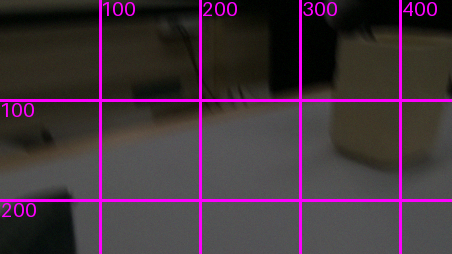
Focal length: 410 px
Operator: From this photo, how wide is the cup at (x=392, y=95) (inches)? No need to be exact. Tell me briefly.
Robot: Edge to edge, the cup at (x=392, y=95) spans 4 in.
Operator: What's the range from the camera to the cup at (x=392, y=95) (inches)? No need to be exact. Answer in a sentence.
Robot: By my estimate, the cup at (x=392, y=95) is 13 in from the camera.
